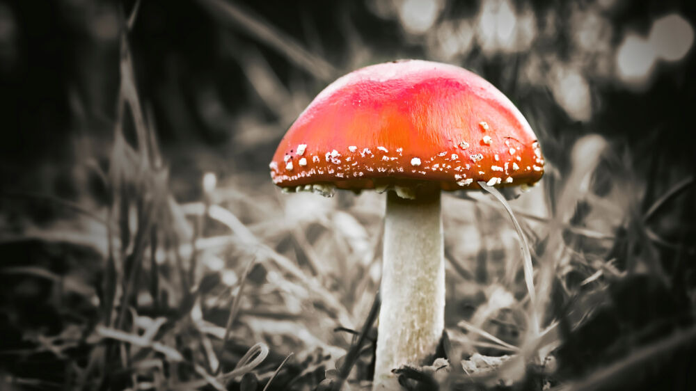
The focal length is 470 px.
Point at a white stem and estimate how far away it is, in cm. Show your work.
Position in the image: (410, 286)
Opposite edges: (396, 383), (420, 197)
Size in pixels = √((420 − 396)² + (383 − 197)²) = 188 px
True size ≈ 7.7 cm
Depth = focal length × true size ÷ size in pixels = 470 × 7.7 ÷ 188 = 19.2 cm
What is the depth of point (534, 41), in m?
0.23
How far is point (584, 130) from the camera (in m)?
0.20
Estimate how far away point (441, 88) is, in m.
0.17
